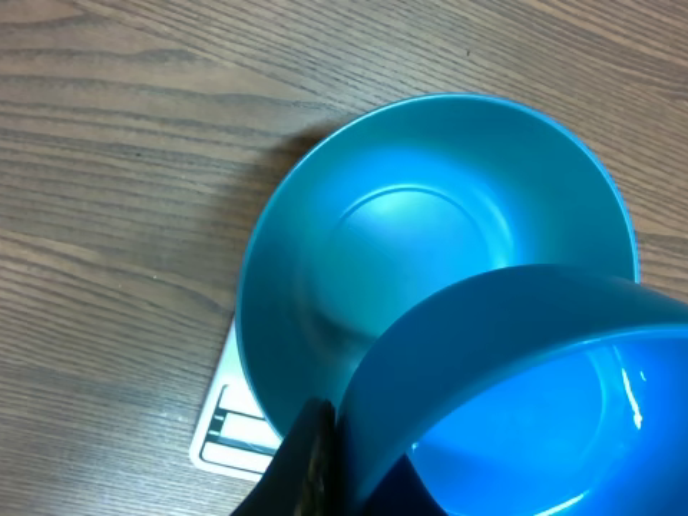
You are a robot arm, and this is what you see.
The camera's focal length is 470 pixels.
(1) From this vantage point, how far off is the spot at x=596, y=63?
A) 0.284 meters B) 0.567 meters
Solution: A
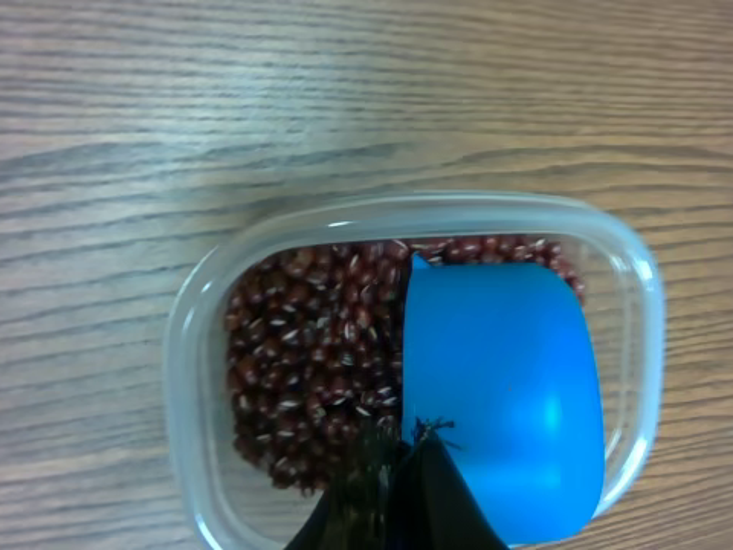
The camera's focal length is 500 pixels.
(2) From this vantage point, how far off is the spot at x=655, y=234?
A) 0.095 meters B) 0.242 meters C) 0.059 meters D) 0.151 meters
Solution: B
